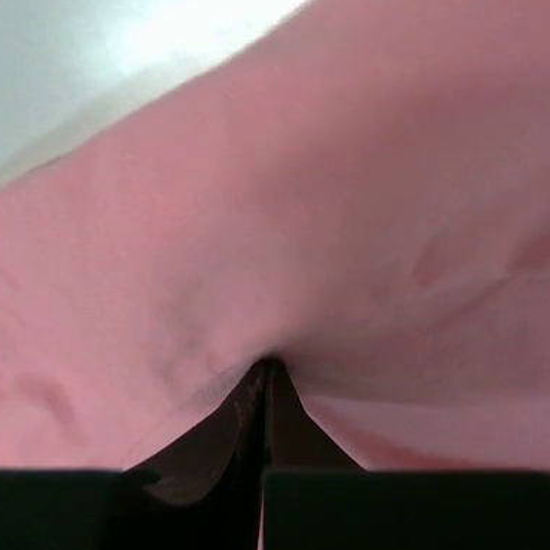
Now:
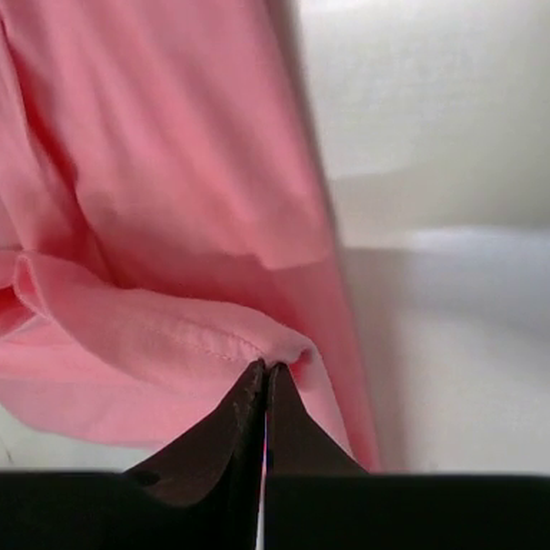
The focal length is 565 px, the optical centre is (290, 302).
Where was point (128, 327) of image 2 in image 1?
hidden
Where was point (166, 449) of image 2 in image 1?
on the gripper
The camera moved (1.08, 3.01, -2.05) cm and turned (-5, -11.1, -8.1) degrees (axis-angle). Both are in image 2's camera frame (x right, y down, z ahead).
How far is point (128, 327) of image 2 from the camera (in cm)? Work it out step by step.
In image 1: hidden, so can't triangulate
Estimated depth ≈ 18.7 cm
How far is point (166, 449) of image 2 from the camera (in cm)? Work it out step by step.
In image 1: it moves with the camera, so can't triangulate
Estimated depth ≈ 9.0 cm
